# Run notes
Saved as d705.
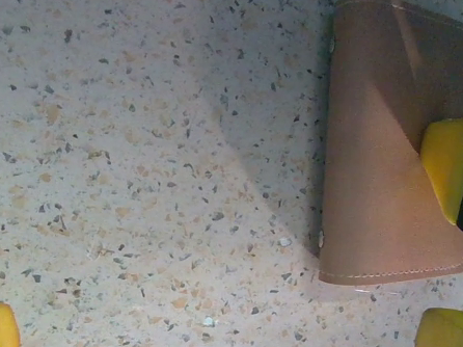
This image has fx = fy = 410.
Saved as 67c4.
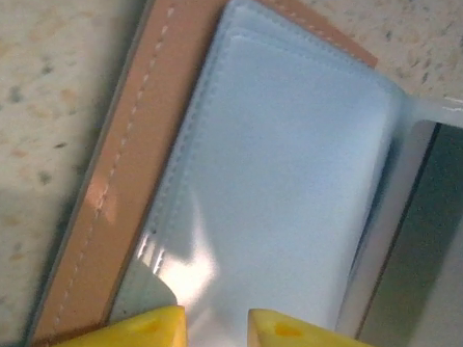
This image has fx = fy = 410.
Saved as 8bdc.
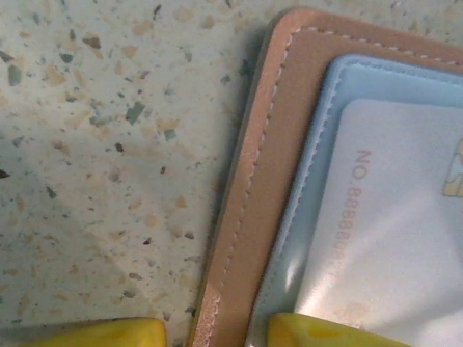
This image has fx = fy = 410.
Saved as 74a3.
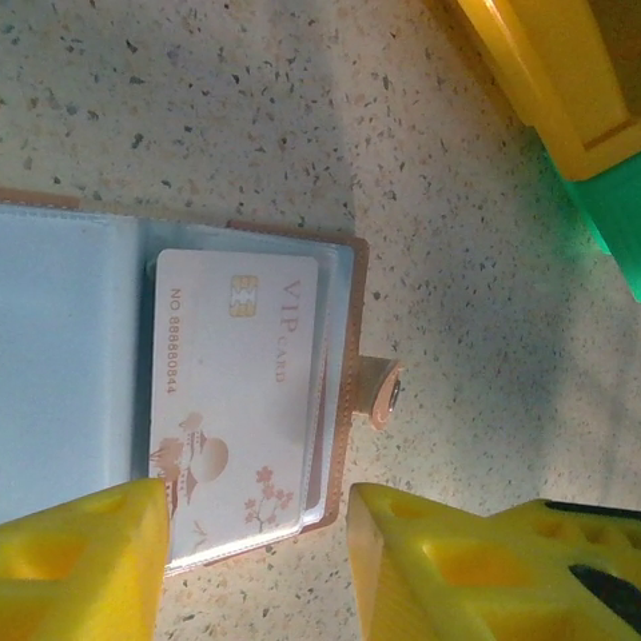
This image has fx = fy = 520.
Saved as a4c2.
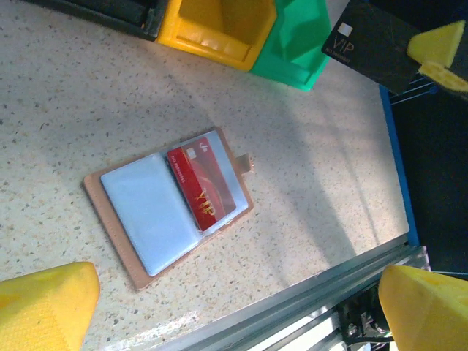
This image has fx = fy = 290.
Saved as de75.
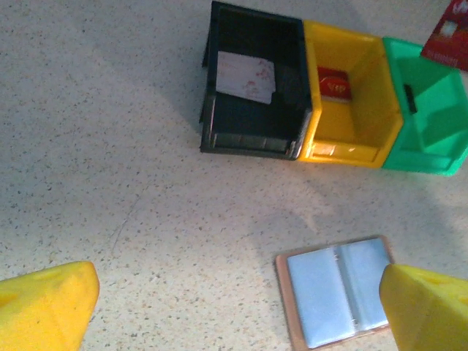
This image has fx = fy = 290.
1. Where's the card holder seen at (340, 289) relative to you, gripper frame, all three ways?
Right by 120 mm, then down by 196 mm, then forward by 168 mm.
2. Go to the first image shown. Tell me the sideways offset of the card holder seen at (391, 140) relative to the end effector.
Right by 66 mm.
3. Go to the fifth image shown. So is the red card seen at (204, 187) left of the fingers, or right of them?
Left.
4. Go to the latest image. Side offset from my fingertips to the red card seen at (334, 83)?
Right by 145 mm.
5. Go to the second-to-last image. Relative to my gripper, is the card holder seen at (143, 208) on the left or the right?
Left.
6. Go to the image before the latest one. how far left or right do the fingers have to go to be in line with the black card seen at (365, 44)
Right by 115 mm.
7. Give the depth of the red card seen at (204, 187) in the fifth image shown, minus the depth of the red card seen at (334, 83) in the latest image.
-141 mm.
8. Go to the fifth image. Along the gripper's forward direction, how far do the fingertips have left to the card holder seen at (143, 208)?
139 mm.
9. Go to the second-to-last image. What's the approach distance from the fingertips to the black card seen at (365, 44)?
218 mm.
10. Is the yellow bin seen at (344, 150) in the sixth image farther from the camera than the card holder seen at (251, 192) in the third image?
Yes.
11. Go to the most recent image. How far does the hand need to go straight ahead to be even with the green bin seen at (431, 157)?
289 mm.
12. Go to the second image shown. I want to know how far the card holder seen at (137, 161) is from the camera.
78 mm.
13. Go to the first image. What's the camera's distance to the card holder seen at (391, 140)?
152 mm.
